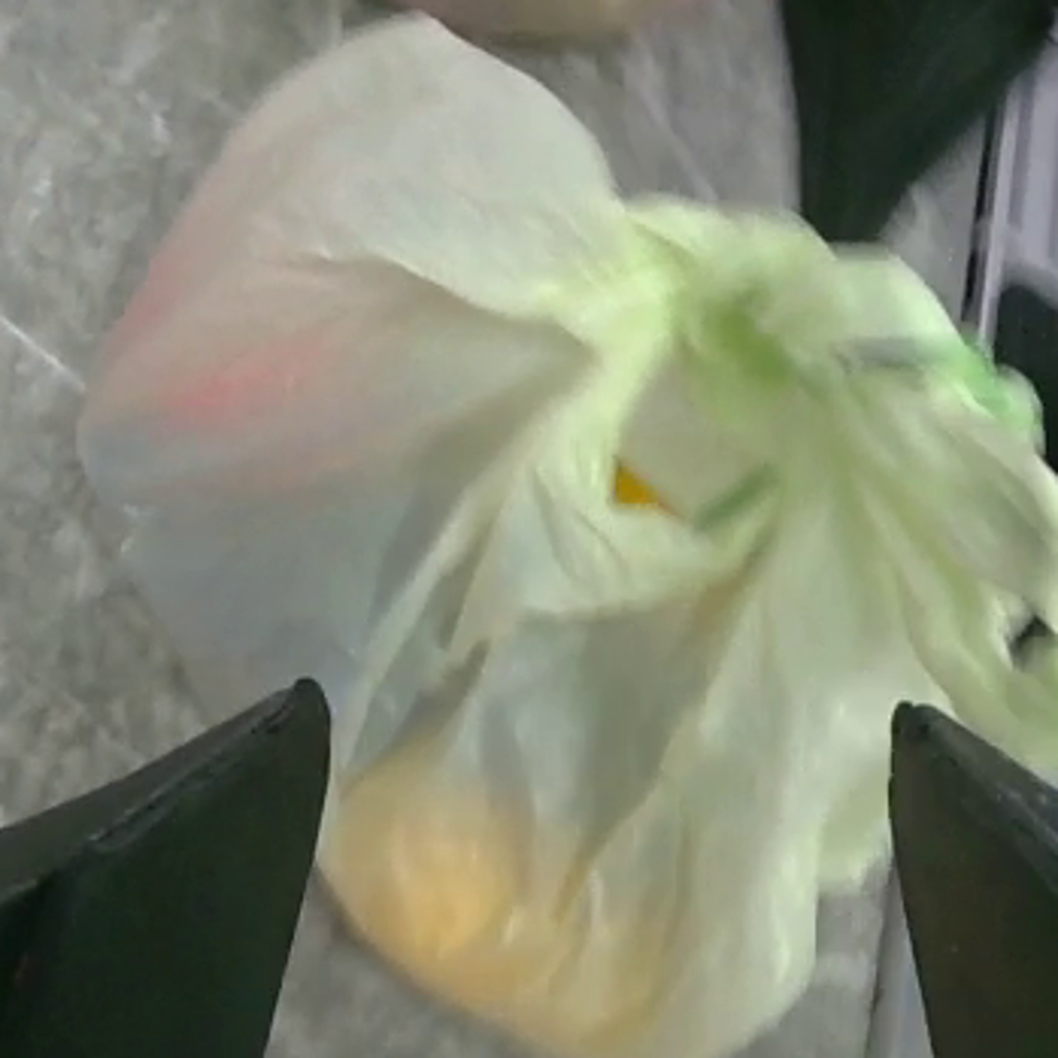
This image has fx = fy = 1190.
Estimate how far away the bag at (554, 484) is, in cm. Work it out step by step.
Physical size ≈ 24.9 cm
Opposite edges: (257, 108), (864, 876)
Size in the image = √((864 − 257)² + (876 − 108)²) = 979 px
Distance from the camera = focal length × physical size ÷ size in the image = 1190 × 24.9 ÷ 979 = 30.3 cm
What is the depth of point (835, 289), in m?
0.245
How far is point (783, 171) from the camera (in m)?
0.574
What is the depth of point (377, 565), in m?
0.309
